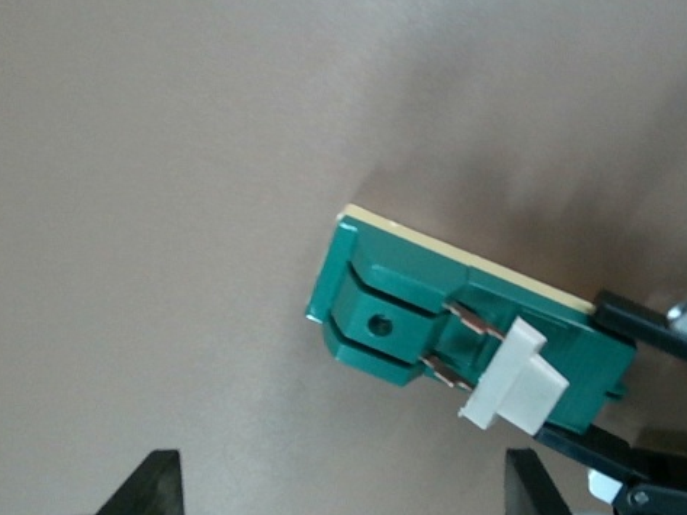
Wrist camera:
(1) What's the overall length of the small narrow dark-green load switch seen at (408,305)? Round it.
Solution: 5 in
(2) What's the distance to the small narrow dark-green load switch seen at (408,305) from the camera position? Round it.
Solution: 7 in
